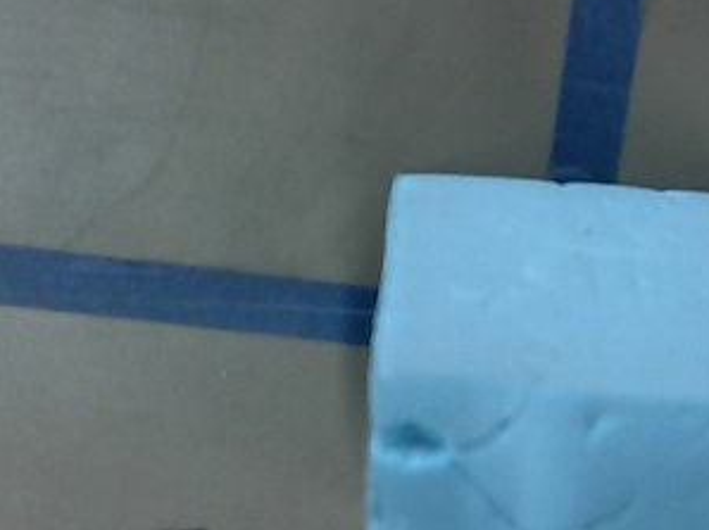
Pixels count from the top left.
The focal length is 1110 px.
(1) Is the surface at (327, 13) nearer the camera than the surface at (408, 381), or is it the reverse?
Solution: the surface at (408, 381)
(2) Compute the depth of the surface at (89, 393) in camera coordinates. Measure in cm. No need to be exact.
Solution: 18cm
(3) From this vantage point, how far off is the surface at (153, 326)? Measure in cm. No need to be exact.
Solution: 17cm
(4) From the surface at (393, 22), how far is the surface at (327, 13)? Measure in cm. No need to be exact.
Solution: 1cm
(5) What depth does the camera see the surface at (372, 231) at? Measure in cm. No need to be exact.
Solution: 16cm
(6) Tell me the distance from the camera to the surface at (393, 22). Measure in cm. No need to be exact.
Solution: 15cm
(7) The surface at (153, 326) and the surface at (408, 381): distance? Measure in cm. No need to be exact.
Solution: 8cm
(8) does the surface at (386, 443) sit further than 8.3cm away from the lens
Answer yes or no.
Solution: yes
